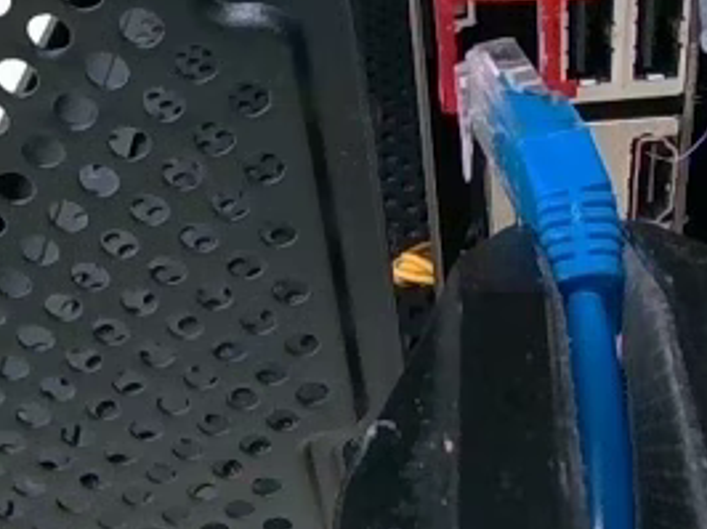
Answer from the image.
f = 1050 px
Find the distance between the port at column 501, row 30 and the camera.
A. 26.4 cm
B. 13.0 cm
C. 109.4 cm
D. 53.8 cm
B

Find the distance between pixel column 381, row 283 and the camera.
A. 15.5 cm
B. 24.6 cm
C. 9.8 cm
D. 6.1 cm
A

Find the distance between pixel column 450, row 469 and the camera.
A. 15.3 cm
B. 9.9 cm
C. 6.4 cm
C

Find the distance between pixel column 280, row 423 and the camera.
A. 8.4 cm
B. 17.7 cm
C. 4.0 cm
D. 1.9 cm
B

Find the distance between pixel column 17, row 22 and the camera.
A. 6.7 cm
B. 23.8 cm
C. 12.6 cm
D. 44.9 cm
C

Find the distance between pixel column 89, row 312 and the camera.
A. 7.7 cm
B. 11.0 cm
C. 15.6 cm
C

